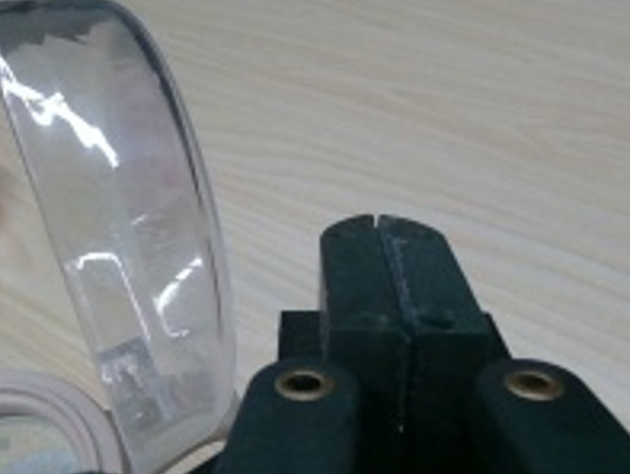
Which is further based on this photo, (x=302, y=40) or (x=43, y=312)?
(x=302, y=40)

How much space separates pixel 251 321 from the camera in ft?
0.93

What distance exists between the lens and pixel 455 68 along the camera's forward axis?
38.2 cm

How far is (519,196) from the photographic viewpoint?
30.6 cm

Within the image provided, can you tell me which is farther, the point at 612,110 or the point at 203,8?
the point at 203,8

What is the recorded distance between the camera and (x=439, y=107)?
0.36 m

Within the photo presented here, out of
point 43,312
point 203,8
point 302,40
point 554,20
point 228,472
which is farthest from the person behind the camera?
point 203,8

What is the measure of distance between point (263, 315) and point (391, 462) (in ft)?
0.68

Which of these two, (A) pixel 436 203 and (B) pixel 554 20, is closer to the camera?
(A) pixel 436 203

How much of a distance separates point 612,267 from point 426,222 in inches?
3.07

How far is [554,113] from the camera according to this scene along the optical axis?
1.113 feet

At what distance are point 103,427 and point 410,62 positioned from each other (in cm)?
29.6

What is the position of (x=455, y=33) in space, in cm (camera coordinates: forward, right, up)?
(40.5, 8.2, 11.9)

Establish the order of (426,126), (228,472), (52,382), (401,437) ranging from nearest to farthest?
(228,472), (401,437), (52,382), (426,126)

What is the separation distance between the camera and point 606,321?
255 mm

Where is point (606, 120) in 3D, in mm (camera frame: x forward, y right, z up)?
(330, 139, 56)

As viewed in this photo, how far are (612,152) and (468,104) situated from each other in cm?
7.7

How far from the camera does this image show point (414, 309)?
82 mm

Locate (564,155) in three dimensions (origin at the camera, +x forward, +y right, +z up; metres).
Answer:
(0.318, 0.114, 0.038)

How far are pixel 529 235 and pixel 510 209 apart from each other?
0.02m

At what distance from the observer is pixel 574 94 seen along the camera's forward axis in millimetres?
347

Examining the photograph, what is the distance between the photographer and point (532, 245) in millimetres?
285

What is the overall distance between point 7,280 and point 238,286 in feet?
0.39
